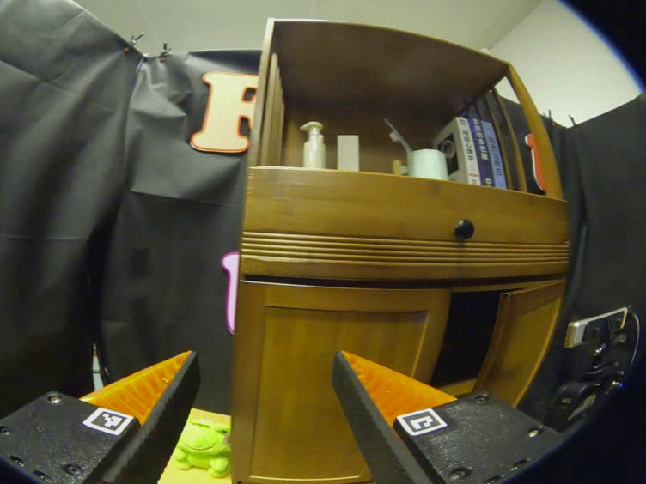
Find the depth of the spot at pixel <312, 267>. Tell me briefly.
Roughly 0.319 m from the viewpoint.
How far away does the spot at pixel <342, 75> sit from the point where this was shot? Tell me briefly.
About 0.608 m.
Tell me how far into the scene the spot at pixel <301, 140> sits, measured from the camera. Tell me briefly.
About 0.733 m.
